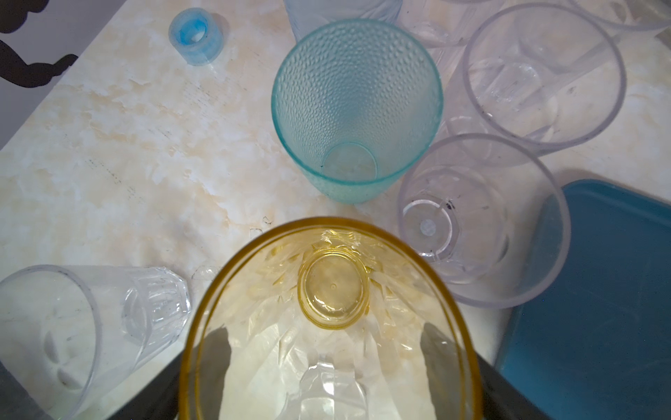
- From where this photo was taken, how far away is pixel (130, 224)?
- 22.8 cm
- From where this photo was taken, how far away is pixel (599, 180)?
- 19.2 cm
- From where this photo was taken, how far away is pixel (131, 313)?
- 15.4 cm
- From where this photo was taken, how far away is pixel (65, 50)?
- 30.4 cm
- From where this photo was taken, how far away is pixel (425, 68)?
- 11.0 cm
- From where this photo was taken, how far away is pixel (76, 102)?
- 25.6 cm
